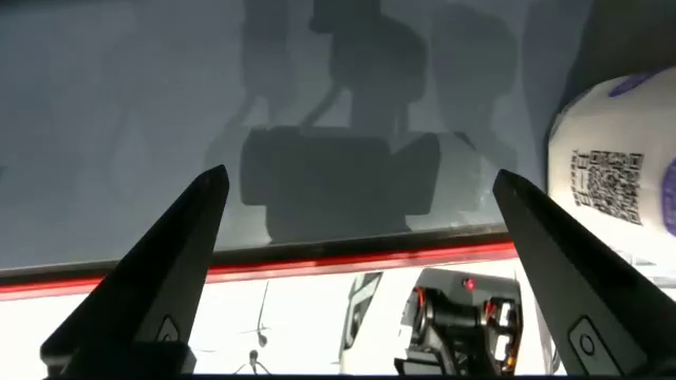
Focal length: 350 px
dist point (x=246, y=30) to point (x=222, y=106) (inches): 1.6
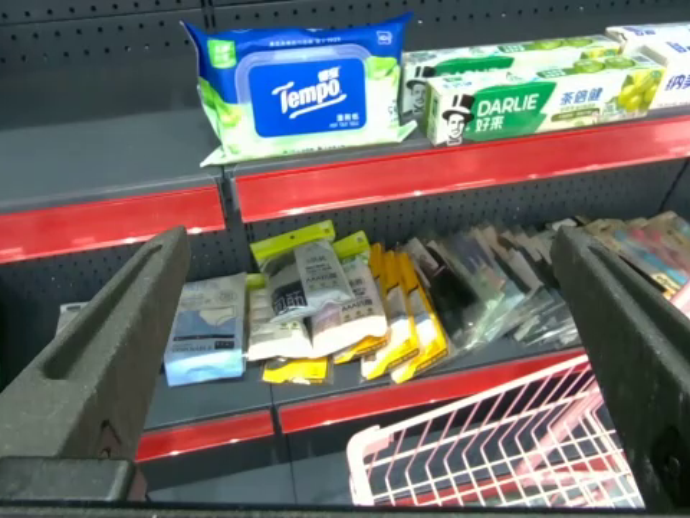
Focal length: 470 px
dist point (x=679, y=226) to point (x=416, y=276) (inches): 23.4
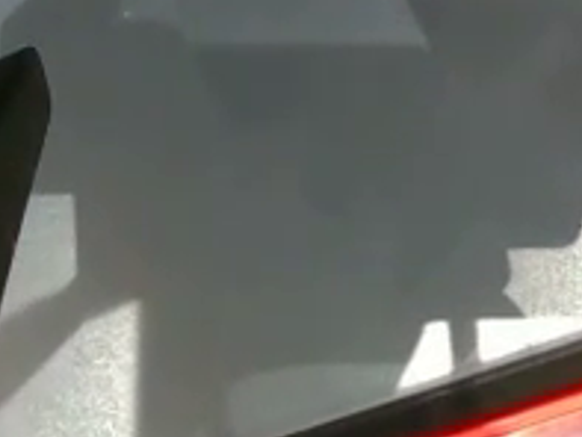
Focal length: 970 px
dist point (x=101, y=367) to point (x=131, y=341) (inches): 0.3
